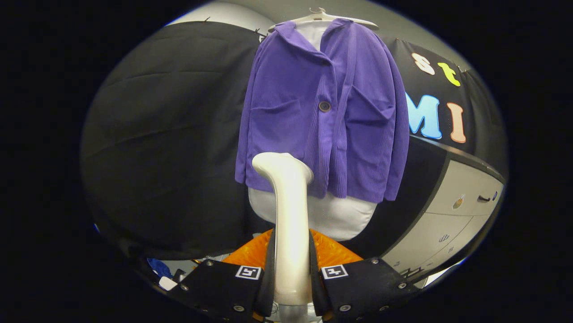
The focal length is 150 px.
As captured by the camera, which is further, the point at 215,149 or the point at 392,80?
the point at 215,149

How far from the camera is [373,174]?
237 mm

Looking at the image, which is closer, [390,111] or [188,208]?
[390,111]

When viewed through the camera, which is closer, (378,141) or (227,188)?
(378,141)

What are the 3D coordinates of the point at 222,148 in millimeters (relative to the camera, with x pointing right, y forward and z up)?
(-419, 824, 132)

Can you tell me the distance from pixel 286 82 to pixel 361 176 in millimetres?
271

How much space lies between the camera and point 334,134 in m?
0.236

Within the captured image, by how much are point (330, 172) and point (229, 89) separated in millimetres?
857

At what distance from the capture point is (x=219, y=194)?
87.1 cm

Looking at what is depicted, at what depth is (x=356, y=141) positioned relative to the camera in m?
0.240

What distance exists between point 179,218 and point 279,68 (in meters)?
1.019

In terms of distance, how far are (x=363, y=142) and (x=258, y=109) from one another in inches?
9.62

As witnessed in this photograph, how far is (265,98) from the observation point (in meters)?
0.304

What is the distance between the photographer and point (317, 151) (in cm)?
25.7

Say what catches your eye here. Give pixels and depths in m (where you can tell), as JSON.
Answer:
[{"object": "white board", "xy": [331, 215], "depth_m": 0.277}, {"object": "white garment steamer", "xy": [288, 211], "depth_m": 0.125}, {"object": "white hanger", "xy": [322, 17]}, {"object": "purple jacket", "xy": [322, 111], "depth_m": 0.243}]

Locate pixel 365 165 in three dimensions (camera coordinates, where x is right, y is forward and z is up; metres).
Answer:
(0.134, 0.242, 0.003)

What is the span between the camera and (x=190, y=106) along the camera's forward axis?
0.571m

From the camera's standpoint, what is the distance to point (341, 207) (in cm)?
26.7
